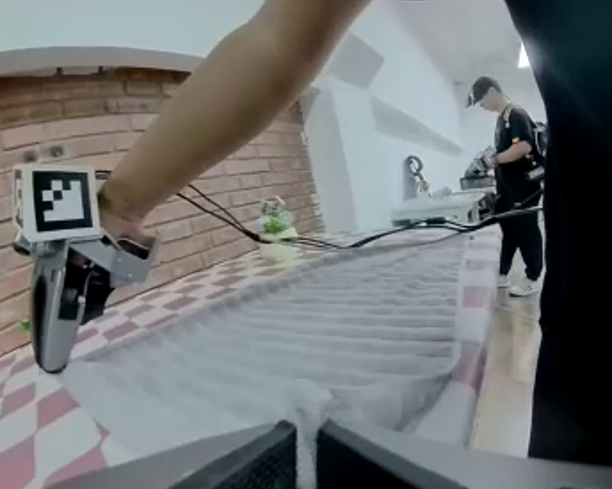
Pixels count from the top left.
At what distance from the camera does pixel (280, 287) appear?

Approximately 19.8 in.

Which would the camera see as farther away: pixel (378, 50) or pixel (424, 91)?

Pixel (424, 91).

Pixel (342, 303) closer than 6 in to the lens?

Nope.

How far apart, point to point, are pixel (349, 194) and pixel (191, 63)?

Approximately 33.6 in.

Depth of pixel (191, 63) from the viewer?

Approximately 29.9 in.

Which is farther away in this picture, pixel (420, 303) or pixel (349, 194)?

Pixel (349, 194).

